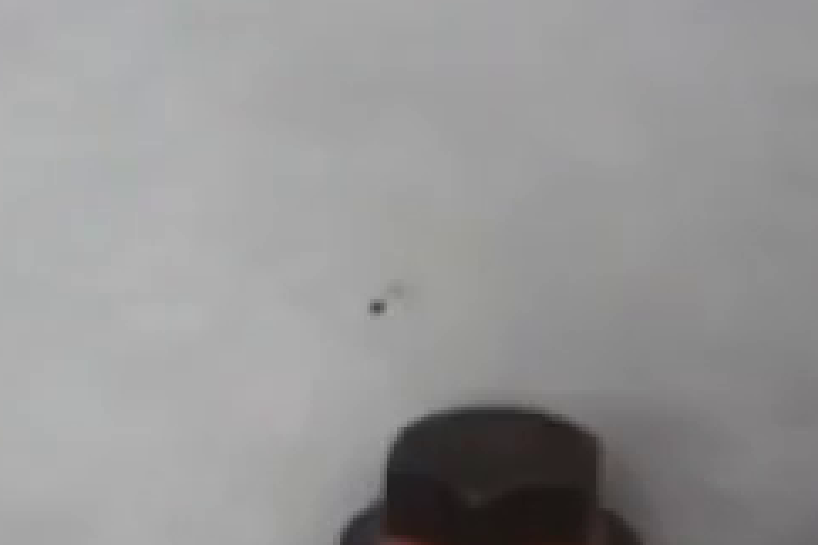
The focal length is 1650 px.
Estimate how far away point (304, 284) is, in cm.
11.7
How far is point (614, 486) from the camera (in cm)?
11.8
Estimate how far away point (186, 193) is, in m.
0.117
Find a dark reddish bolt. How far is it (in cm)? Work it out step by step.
Location: (489, 513)
Edge pixels: (355, 514), (621, 514)
Apparent size = 621 − 355 = 266 px
True size ≈ 1.8 cm
Depth = focal length × true size ÷ apparent size = 1650 × 1.8 ÷ 266 = 11.2 cm
